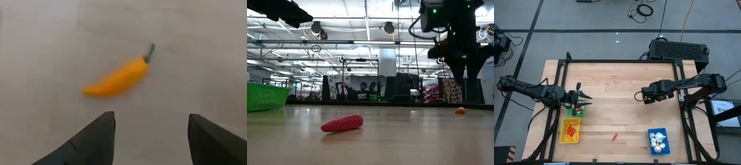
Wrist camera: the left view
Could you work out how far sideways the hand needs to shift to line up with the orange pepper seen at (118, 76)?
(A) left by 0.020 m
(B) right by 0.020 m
(A)
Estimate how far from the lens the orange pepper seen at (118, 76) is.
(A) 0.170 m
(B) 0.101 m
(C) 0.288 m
(A)
